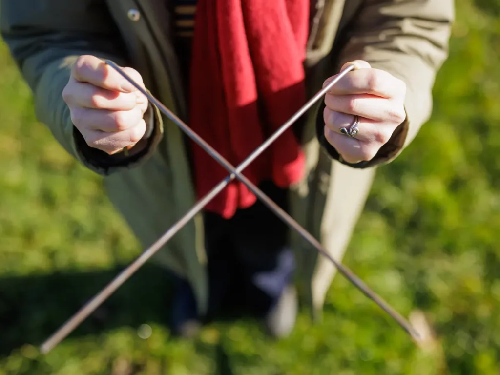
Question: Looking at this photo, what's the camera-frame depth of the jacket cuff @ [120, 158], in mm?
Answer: About 770 millimetres.

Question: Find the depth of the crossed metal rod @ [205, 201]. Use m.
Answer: Approximately 0.668 metres.

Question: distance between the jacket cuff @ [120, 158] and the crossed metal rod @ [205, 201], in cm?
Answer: Straight line: 15.2 centimetres.

